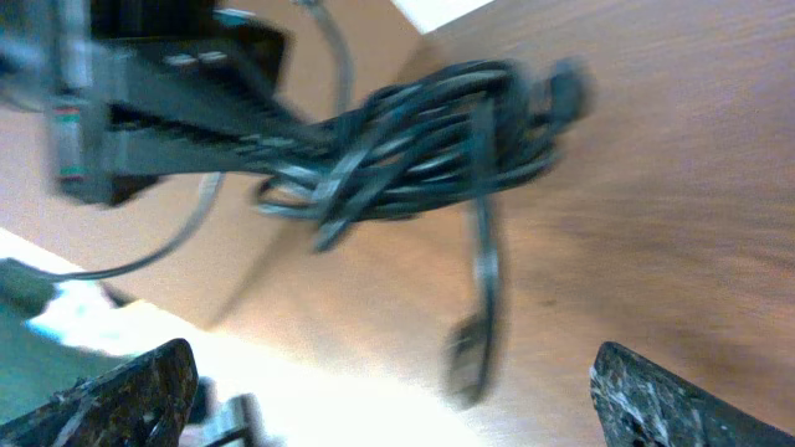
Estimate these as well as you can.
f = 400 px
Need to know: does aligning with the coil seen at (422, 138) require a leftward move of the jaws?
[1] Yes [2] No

[2] No

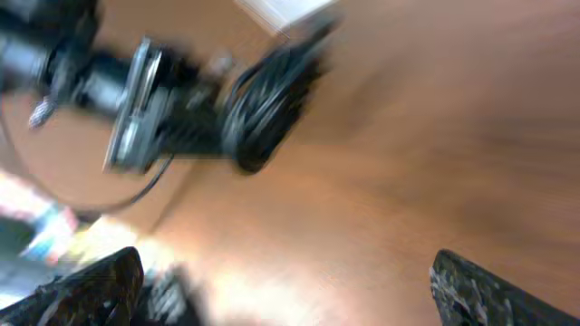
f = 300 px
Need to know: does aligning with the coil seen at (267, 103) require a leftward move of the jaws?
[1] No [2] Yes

[2] Yes

